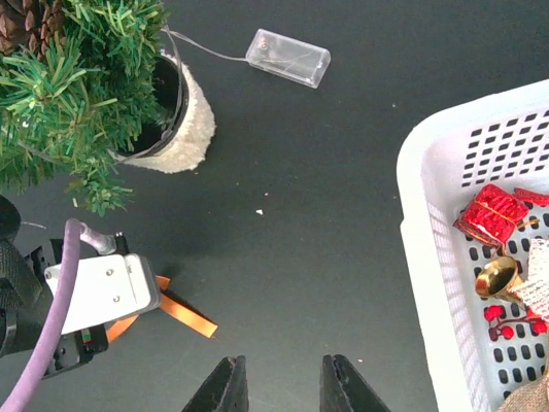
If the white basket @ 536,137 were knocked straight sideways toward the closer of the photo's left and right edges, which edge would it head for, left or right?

right

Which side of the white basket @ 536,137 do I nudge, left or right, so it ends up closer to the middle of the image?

right

